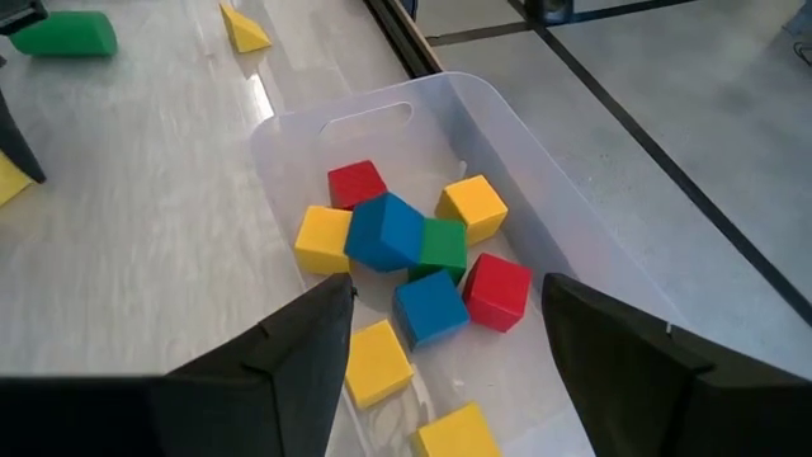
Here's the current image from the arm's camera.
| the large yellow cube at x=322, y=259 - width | 27 mm |
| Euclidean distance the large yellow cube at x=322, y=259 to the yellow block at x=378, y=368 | 69 mm |
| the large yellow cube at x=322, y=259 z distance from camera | 232 mm |
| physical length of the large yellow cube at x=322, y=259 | 39 mm |
